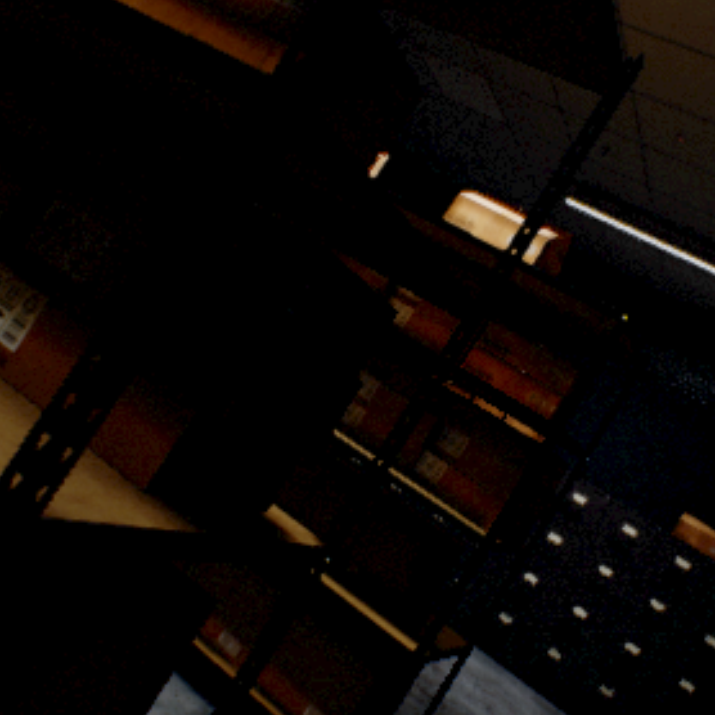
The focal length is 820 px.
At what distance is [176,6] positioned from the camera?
1.11 m

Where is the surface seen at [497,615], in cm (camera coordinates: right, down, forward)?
(98, 175, 550)

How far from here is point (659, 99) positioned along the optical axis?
361 cm

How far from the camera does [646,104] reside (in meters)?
3.73

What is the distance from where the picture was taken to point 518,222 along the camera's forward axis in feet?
9.28

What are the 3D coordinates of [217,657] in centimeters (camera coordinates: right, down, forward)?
(-45, 101, 286)

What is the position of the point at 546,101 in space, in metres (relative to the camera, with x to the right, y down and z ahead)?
(1.06, -1.40, 4.40)

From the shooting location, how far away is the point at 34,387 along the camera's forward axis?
107cm

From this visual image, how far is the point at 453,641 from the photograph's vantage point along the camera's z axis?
294 centimetres

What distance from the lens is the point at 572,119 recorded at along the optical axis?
4406mm

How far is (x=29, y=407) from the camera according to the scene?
3.40 ft

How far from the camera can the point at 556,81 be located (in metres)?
4.10
